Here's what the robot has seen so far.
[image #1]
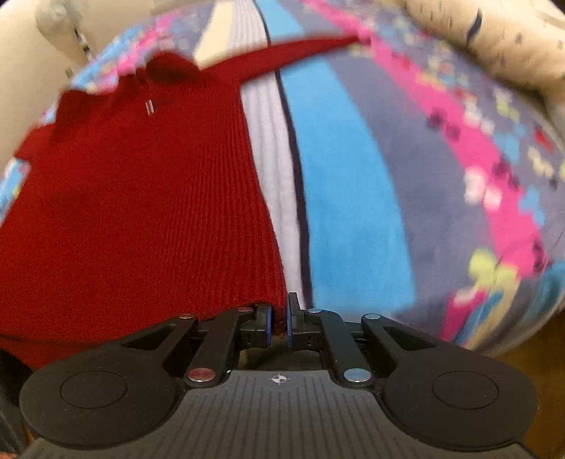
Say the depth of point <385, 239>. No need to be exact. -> About 25 cm
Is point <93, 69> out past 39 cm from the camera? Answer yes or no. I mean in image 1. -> Yes
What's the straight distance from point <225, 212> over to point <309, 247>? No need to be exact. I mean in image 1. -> About 9 cm
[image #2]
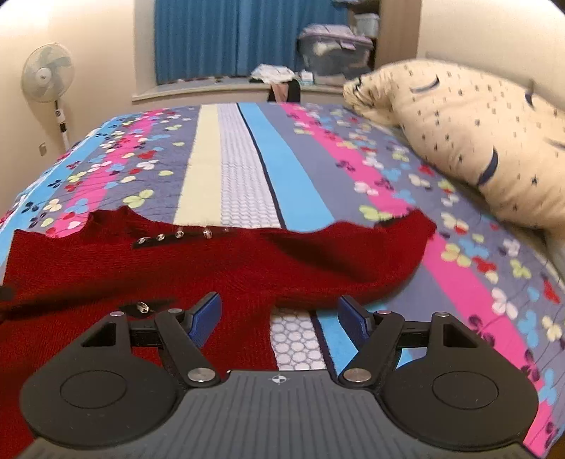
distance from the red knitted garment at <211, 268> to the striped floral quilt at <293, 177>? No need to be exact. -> About 37 cm
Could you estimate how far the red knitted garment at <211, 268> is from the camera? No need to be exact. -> About 34 cm
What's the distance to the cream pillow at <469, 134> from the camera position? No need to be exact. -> About 58 cm
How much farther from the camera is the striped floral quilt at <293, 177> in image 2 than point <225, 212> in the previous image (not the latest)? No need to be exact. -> 38 cm
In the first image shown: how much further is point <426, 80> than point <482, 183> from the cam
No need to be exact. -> About 14 cm
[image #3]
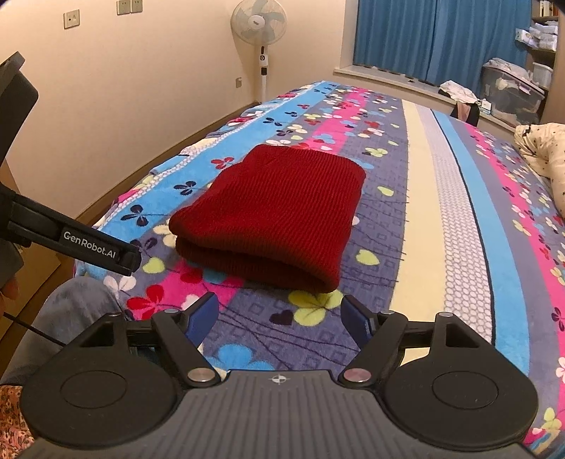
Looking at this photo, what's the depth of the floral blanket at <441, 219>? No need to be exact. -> About 51 cm
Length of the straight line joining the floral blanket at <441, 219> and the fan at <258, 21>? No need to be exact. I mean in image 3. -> About 189 cm
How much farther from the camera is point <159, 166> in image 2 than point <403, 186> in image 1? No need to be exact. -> 38 cm
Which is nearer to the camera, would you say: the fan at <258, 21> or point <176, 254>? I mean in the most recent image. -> Point <176, 254>
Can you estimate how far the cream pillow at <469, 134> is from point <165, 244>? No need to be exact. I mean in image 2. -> About 81 cm
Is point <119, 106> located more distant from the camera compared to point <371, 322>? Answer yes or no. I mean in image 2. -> Yes
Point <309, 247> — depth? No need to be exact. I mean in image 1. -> About 25 cm
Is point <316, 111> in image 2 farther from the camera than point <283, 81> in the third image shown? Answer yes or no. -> No
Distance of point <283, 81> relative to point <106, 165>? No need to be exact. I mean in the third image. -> About 163 cm
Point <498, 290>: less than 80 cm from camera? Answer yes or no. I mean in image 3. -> Yes
